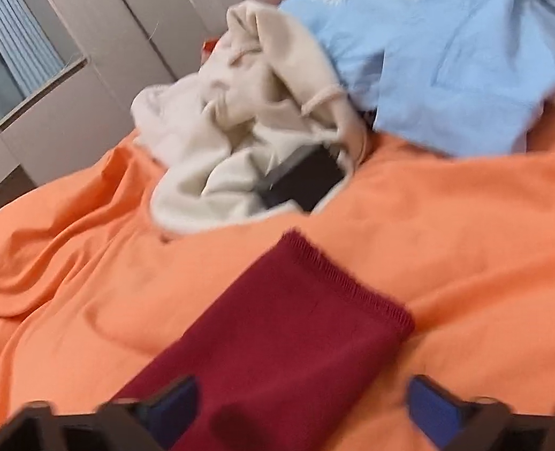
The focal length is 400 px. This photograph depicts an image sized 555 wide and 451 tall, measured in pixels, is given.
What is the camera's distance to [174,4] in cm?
152.8

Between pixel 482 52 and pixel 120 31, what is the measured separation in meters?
1.603

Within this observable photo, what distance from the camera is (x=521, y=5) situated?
0.256 metres

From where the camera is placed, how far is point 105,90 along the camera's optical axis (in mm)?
1456

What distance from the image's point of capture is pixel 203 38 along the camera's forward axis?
1630 millimetres

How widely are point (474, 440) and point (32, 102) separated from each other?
169.1 centimetres

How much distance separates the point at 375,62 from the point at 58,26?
6.274ft

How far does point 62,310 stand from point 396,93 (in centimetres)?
32.5

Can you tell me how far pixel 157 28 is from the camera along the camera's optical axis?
1516 millimetres

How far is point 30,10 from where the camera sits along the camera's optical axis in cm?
153.2

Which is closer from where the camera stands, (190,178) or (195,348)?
(195,348)

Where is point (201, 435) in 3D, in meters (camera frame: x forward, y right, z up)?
(0.135, -0.030, -0.079)

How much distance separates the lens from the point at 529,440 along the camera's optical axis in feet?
0.218

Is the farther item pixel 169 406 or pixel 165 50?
pixel 165 50

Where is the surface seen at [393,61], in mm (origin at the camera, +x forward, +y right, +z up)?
(284, 87, 131)

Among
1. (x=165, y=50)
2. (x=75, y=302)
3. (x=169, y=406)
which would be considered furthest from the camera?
(x=165, y=50)

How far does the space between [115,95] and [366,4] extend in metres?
1.435

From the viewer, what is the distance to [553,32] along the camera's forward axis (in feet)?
0.802

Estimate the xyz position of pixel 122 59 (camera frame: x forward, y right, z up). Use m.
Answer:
(1.468, -0.644, 0.708)

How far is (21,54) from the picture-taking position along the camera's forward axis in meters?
1.565

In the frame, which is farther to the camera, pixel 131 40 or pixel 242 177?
pixel 131 40

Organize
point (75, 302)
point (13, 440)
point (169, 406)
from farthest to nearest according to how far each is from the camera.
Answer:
point (75, 302) > point (169, 406) > point (13, 440)

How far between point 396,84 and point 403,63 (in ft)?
0.059
